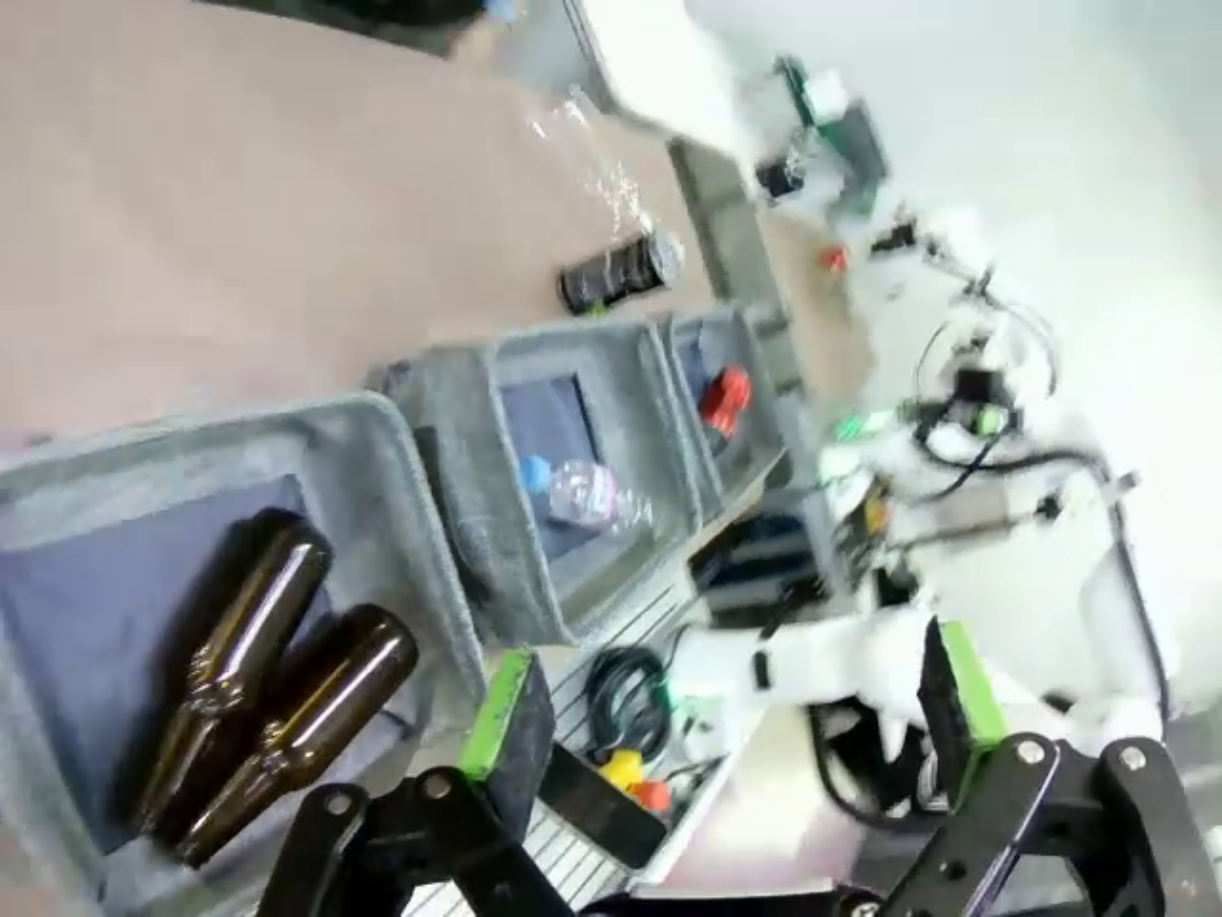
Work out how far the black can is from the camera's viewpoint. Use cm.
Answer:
Looking through the camera, the black can is about 66.8 cm away.
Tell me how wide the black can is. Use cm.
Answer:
The black can is roughly 5.3 cm across.
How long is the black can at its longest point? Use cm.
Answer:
From one end to the other, the black can is roughly 13.3 cm.
